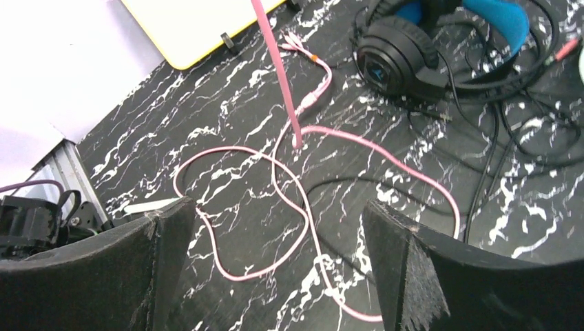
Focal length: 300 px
the spot at (245, 35) depth from viewpoint: 601 mm.
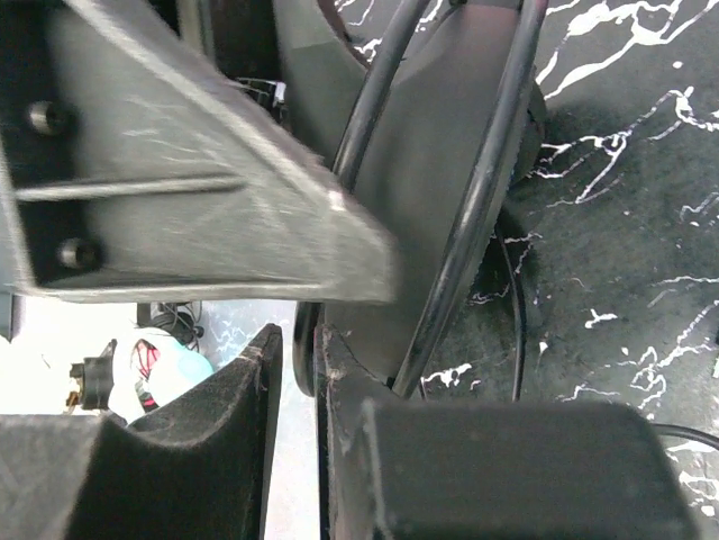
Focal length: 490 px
the spot at (573, 197) depth from viewpoint: 274 mm.
